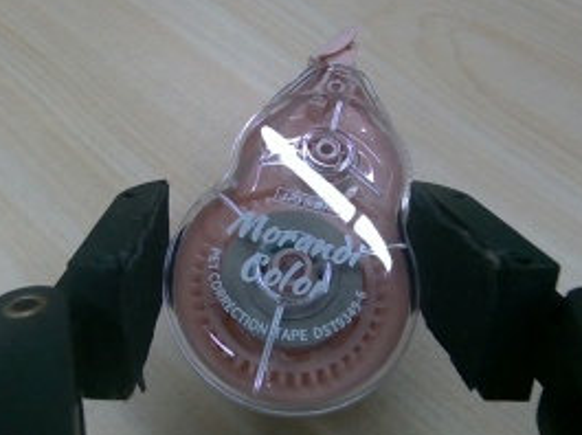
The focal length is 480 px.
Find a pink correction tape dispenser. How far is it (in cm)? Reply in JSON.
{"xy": [291, 277], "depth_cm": 7.9}
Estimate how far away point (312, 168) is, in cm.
9.0
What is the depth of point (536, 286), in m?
0.07
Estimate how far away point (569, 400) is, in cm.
6.0
